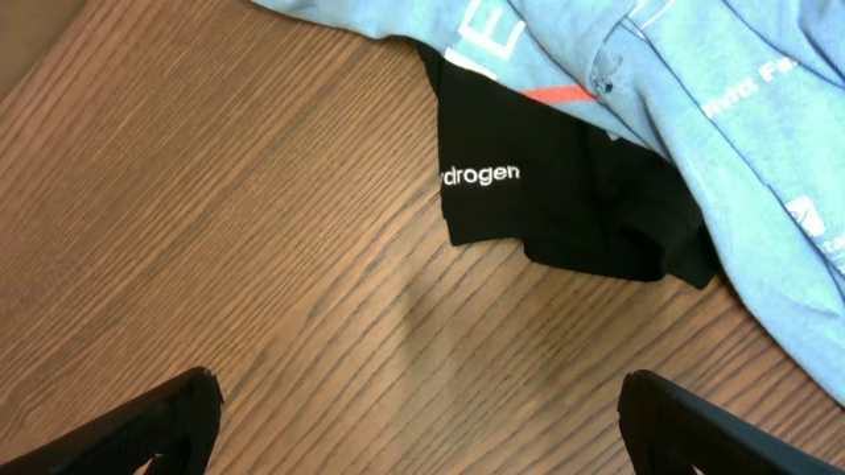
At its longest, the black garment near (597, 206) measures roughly 14.7 cm.
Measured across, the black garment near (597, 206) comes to 7.0 cm.
